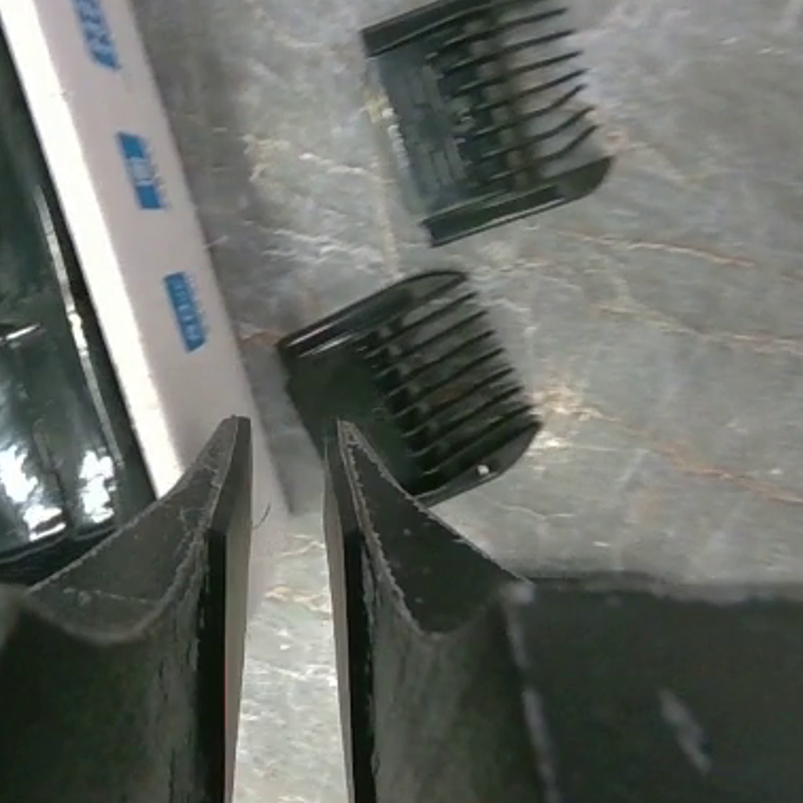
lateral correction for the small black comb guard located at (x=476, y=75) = Right 0.039 m
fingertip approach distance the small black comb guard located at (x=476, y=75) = 0.070 m
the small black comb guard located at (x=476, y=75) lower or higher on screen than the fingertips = Higher
